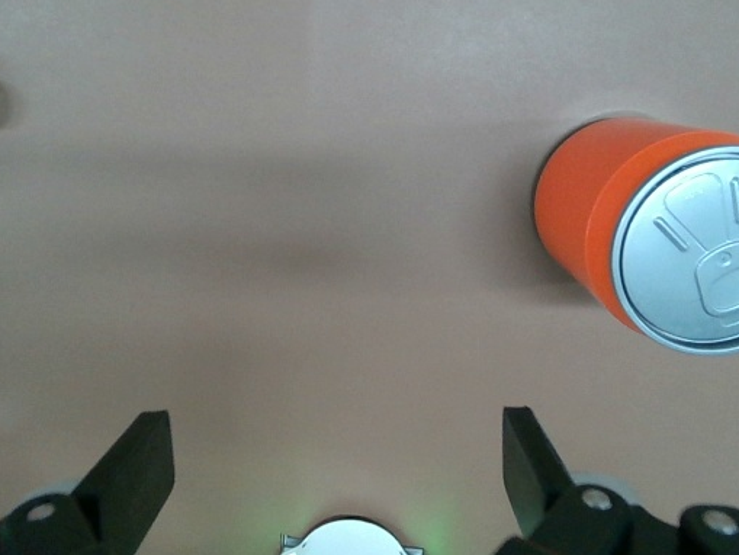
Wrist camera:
the can at x=696, y=231 approach depth from the gripper tips (cm)	25.6
shift to point the jaws at the can at x=696, y=231 (cm; count left and down as positive)	(-25.4, -1.5)
forward gap from the jaw tips along the gripper's pointing direction to the grey pull-tab lid at x=722, y=256 (cm)	25.7
the grey pull-tab lid at x=722, y=256 side relative to gripper (left/right)	right
